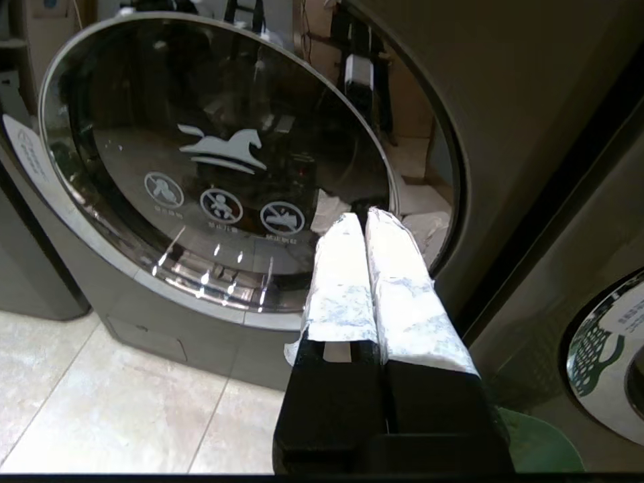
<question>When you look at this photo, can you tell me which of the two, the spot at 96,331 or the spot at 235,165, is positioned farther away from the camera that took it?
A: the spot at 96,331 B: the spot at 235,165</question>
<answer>A: the spot at 96,331</answer>
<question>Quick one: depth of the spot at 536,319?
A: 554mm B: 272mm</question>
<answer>A: 554mm</answer>
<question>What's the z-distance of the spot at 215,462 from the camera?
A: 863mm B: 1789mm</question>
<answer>A: 863mm</answer>
